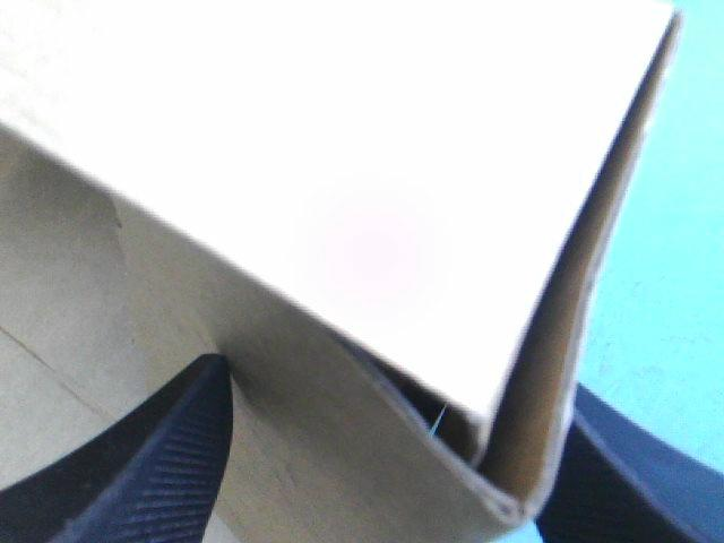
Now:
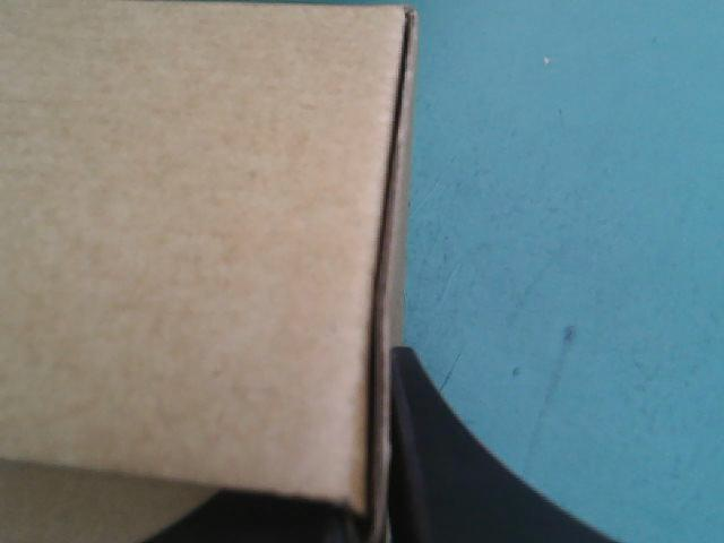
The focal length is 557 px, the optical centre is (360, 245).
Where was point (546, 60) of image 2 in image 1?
out of view
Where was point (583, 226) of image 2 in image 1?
out of view
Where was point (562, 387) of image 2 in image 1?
out of view
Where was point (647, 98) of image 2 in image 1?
out of view
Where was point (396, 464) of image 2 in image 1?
on the gripper
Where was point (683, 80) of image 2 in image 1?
out of view
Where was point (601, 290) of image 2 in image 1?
out of view
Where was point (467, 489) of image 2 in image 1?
on the gripper
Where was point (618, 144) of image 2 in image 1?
out of view
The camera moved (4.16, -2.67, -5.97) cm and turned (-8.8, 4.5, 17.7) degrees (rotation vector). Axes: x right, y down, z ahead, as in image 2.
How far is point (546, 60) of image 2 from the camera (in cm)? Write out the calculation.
In image 1: out of view, so can't triangulate
Depth by eye ≈ 37.9 cm
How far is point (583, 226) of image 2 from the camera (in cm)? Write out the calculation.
In image 1: out of view, so can't triangulate
Depth by eye ≈ 33.9 cm
